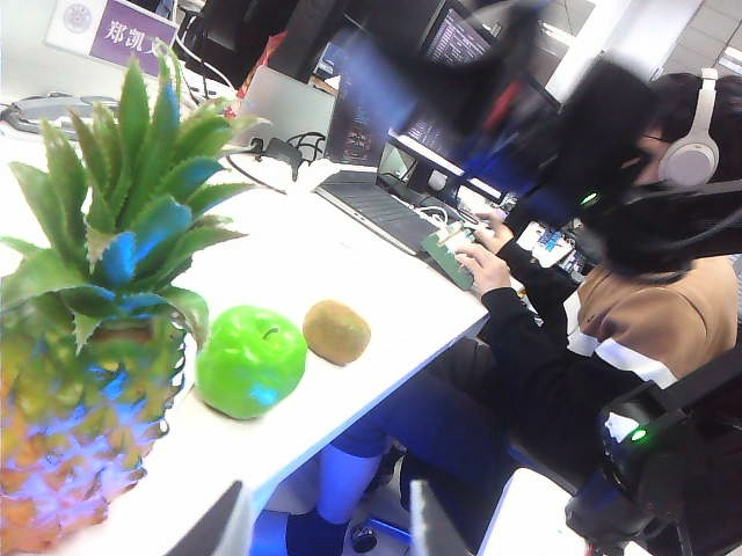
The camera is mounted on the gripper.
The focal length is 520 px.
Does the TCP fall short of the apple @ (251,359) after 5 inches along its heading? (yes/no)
yes
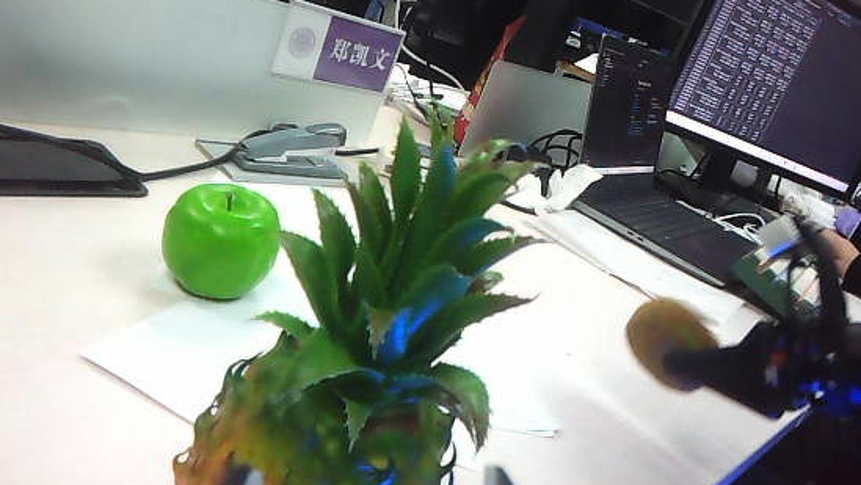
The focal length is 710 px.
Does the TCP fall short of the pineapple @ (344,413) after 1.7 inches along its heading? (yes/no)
yes
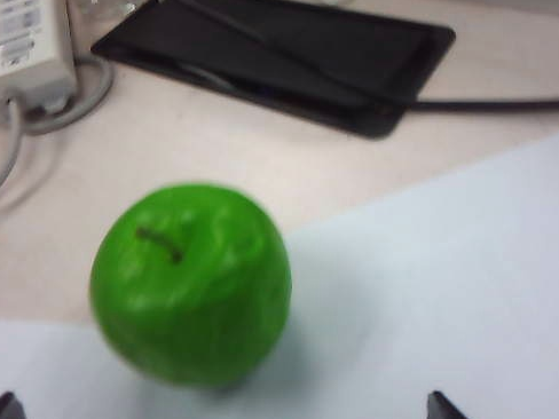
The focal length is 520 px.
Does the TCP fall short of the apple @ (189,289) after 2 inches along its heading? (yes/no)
yes
